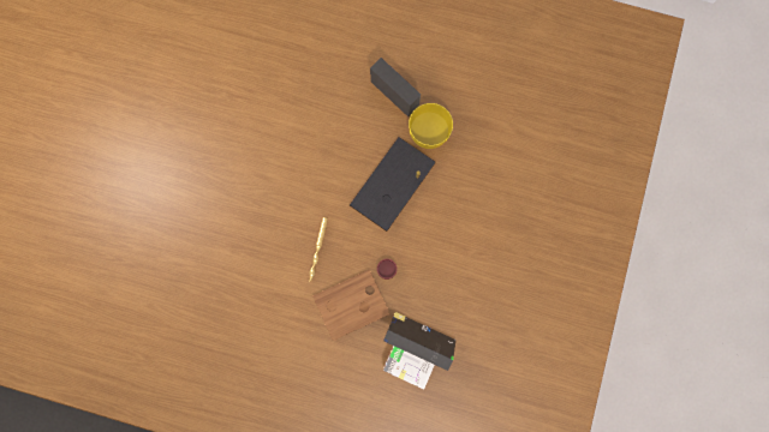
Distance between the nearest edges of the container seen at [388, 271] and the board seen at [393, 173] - 2 inches
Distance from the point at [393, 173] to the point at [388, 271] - 6 inches
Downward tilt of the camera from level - 82 degrees
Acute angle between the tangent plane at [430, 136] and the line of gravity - 90 degrees
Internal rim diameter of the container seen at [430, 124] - 3 inches
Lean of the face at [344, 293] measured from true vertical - 90 degrees
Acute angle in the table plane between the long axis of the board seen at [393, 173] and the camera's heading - 36 degrees
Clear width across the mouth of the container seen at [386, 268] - 1 inch
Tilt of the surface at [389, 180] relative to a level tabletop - 0 degrees
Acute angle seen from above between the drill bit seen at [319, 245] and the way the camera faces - 14 degrees
